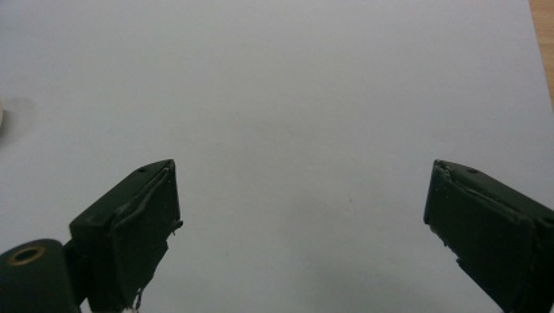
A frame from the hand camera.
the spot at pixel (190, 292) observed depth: 14.1 centimeters
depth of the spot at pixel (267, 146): 18.9 centimeters
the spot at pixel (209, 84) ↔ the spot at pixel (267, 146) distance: 7.7 centimeters
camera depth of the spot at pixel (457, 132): 19.4 centimeters
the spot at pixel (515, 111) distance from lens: 20.4 centimeters
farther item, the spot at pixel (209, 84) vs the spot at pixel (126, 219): The spot at pixel (209, 84)
